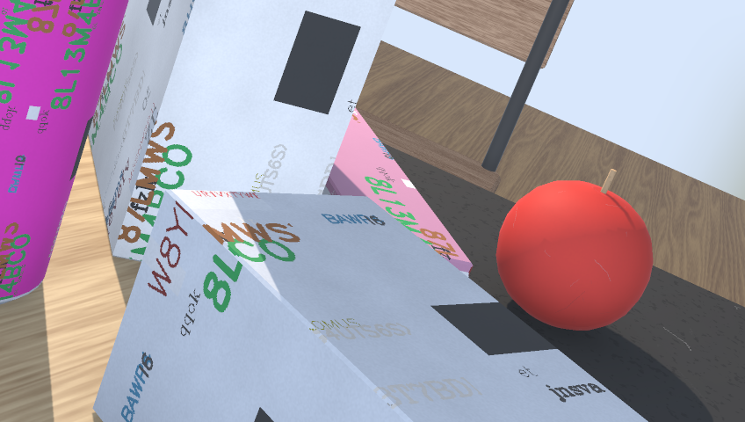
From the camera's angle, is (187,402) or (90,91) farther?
(90,91)

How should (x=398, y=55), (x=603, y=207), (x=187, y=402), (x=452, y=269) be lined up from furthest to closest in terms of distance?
(x=398, y=55)
(x=603, y=207)
(x=452, y=269)
(x=187, y=402)

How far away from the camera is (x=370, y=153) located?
0.522m

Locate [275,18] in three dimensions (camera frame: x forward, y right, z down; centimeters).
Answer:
(40.3, -3.2, -6.3)

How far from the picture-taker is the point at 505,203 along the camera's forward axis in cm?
64.1

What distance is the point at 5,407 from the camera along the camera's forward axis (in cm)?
32.5

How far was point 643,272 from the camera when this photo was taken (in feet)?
1.613

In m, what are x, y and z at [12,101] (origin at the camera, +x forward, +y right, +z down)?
(0.333, -0.097, -0.029)

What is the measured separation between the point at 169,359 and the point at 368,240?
2.42 inches

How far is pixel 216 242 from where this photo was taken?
0.299 meters

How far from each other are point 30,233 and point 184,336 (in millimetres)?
77

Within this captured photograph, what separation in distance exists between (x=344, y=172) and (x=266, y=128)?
74 millimetres

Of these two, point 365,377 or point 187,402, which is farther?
point 187,402

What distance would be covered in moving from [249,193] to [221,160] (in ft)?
0.299

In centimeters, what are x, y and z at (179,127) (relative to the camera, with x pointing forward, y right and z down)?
(41.0, -6.4, -2.8)

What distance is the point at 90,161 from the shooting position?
49.3 cm

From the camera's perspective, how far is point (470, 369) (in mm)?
283

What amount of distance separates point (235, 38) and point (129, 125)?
65 millimetres

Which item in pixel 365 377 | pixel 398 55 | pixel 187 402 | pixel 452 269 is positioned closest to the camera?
pixel 365 377

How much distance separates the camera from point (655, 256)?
12.146 feet

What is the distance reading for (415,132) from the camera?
13.023ft
